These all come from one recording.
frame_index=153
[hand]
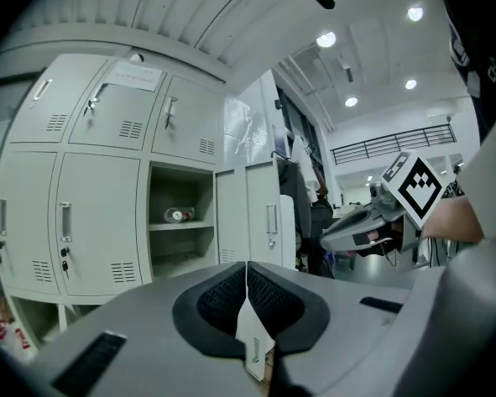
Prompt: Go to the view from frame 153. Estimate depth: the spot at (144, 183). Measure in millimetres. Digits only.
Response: 334

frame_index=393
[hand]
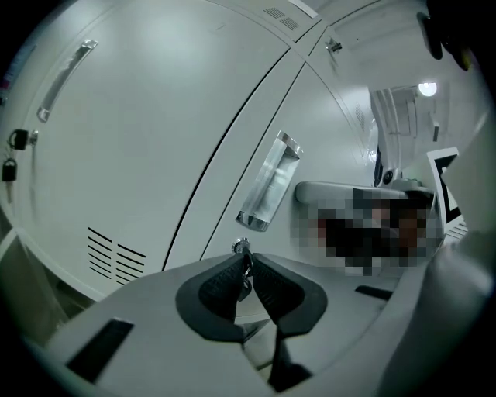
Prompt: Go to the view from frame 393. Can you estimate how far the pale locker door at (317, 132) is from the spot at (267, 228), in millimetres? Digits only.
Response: 151

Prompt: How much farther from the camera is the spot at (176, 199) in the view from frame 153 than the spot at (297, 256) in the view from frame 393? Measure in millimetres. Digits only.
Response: 546

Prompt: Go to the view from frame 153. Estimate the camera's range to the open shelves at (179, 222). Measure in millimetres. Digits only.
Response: 467

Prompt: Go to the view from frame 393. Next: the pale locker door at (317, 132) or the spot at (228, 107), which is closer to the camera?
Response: spot at (228, 107)

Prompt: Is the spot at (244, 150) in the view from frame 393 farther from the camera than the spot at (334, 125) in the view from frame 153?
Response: no

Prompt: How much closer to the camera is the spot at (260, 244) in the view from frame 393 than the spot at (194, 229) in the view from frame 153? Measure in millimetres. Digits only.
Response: 696

